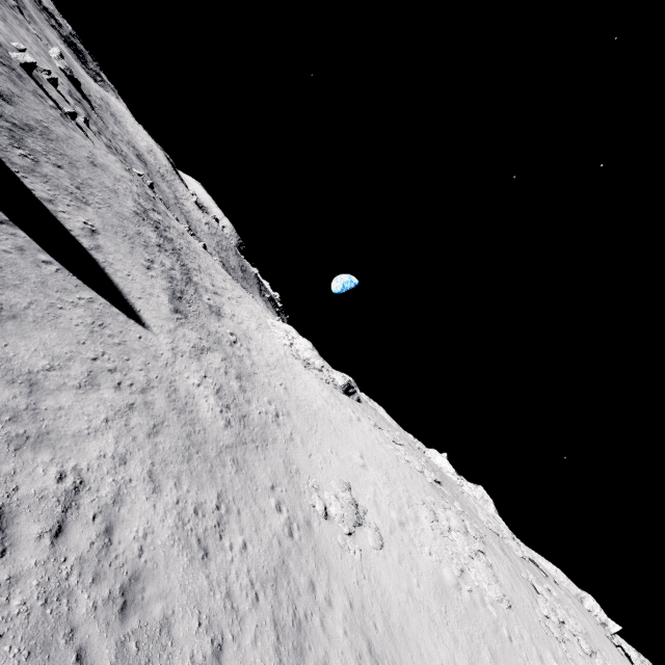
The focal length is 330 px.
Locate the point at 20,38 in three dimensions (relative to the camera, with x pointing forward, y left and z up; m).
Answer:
(44.31, 41.61, 39.12)

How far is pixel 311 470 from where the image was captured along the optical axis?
20.0 metres

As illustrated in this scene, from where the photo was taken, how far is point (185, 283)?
2673 cm

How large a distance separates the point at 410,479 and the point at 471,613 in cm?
1078

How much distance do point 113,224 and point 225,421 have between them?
50.0ft

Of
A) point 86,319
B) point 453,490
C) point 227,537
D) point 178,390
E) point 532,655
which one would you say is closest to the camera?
point 227,537

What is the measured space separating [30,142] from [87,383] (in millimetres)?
17028

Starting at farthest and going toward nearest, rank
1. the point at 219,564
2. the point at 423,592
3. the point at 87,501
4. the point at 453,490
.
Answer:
the point at 453,490
the point at 423,592
the point at 219,564
the point at 87,501

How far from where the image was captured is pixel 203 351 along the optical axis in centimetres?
2047

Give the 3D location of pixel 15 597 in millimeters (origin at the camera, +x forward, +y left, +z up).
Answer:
(5473, 5225, -4370)

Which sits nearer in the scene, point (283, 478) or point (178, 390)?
point (178, 390)

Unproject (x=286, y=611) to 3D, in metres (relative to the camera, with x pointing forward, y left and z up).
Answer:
(10.51, 1.46, -8.82)

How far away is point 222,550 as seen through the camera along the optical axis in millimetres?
10250

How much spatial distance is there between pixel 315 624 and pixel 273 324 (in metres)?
35.4

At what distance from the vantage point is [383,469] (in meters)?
27.7

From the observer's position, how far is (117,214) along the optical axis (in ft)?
77.2

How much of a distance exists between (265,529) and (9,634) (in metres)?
8.69

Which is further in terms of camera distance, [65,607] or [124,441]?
[124,441]

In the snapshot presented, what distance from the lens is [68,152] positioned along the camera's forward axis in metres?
22.6

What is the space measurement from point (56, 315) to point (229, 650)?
11569 millimetres

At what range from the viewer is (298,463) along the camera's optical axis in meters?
19.4

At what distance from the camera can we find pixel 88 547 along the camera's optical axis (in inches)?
279

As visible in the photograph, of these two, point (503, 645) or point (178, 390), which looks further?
point (503, 645)
